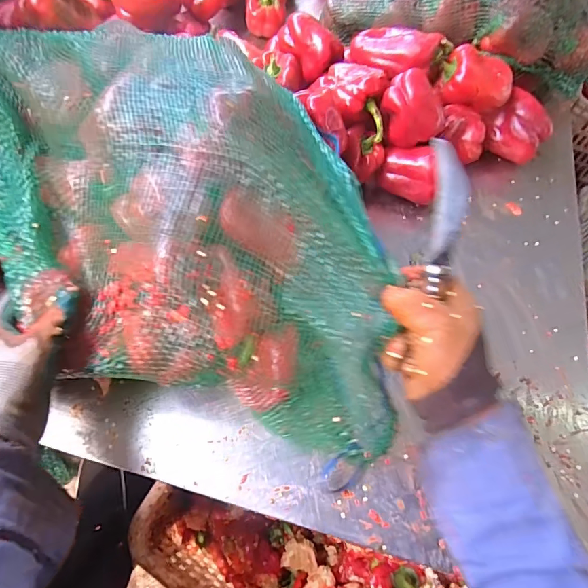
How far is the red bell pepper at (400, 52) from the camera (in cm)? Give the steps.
Opposite edges: (347, 49), (449, 56)
True size ~ 15.5 cm
Apparent size = sqrt((449 - 347)**2 + (56 - 49)**2) = 102 px
Focal length ~ 390 px
Depth = focal length * true size / apparent size = 390 * 15.5 / 102 = 59.3 cm
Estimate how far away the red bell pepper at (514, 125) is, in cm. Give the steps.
Opposite edges: (537, 99), (496, 156)
True size ~ 11.3 cm
Apparent size = sqrt((537 - 496)**2 + (156 - 99)**2) = 70 px
Depth = focal length * true size / apparent size = 390 * 11.3 / 70 = 63.0 cm
